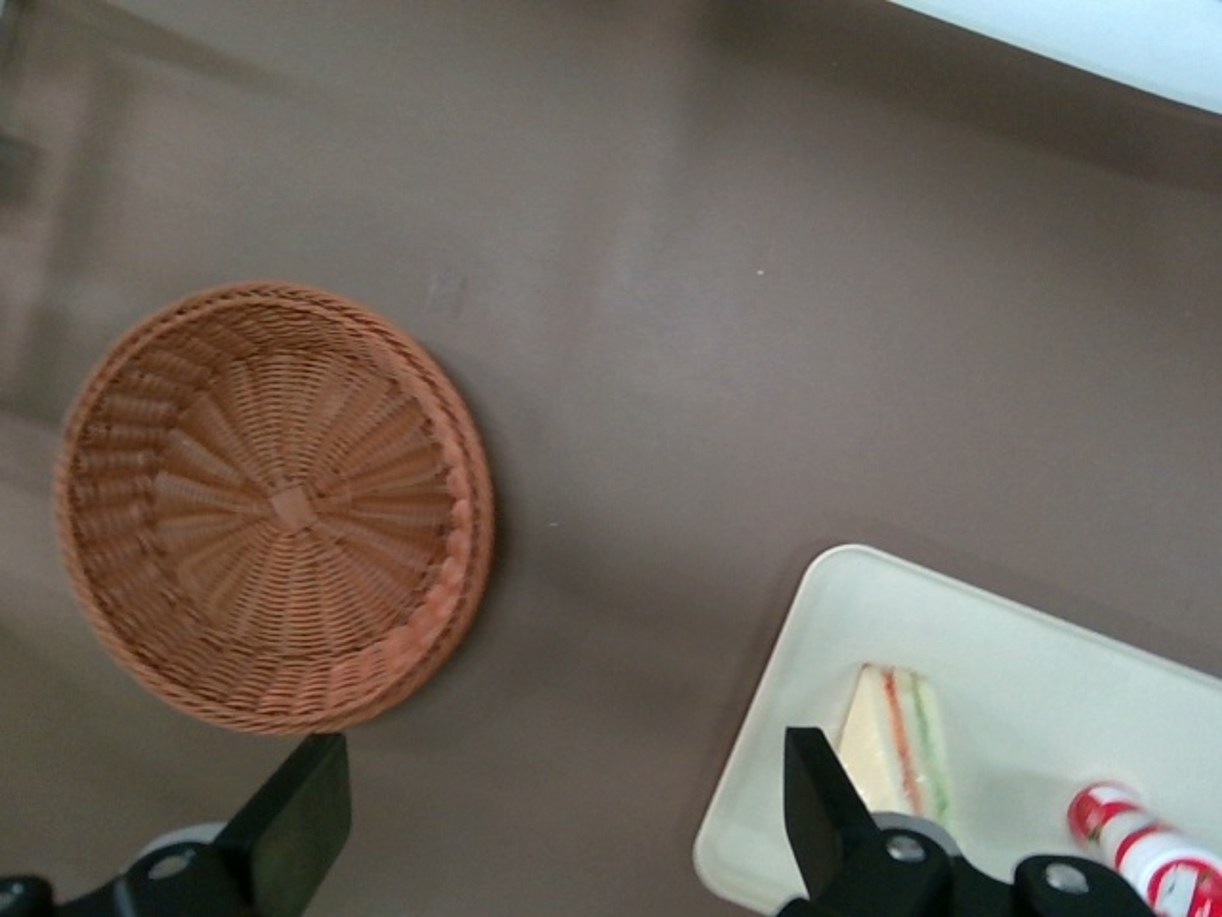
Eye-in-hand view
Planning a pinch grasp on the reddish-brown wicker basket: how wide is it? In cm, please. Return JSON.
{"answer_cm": 29.6}
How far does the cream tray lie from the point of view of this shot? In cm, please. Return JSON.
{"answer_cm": 50.2}
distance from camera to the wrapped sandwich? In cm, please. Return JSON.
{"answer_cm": 49.5}
